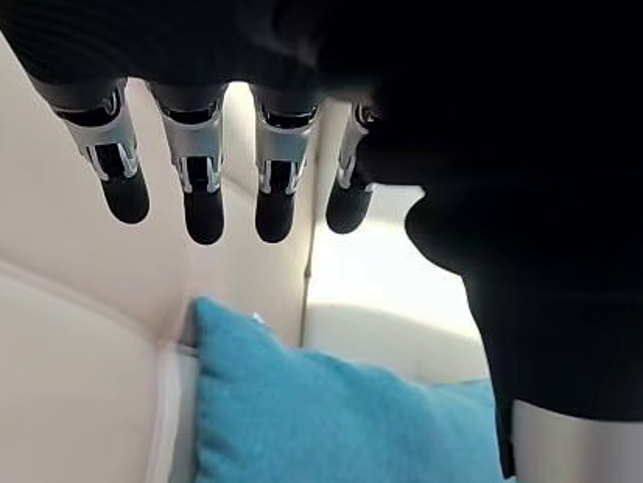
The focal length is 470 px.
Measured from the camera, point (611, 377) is 8.2 centimetres away.
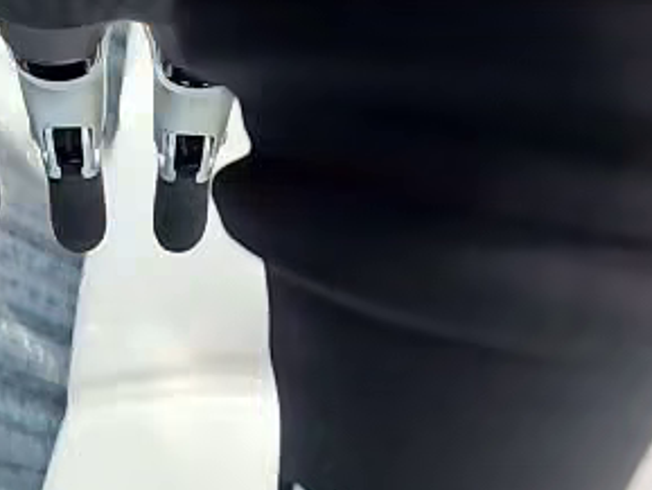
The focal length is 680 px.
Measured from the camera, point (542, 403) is 6.9 centimetres away.
